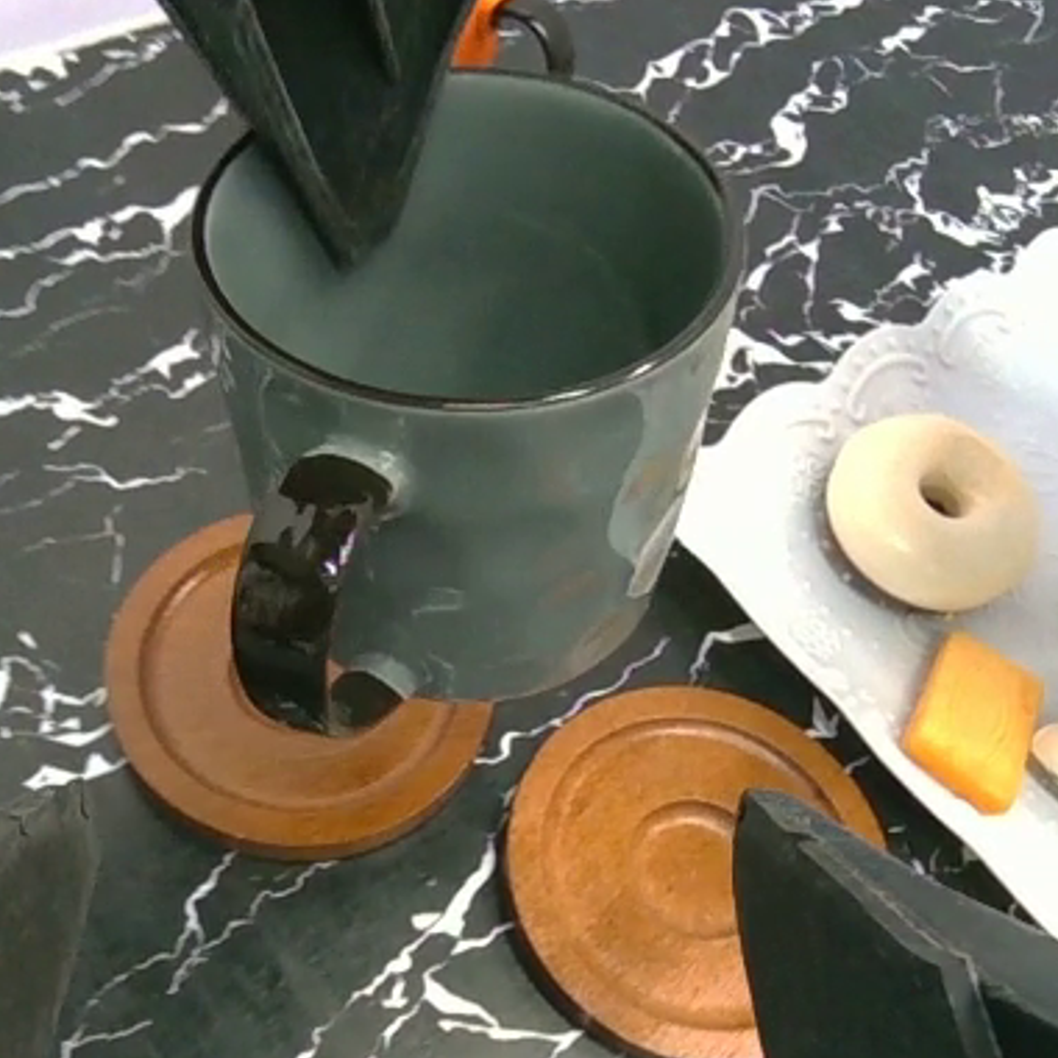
With sorted(objs, key=lambda o: -o.x), would the beige donut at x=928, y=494 appear after or before a detection at the image's centre column? -> before
Would the beige donut be in the half of this photo touching the neighbouring image if the neighbour went on the left? -> no
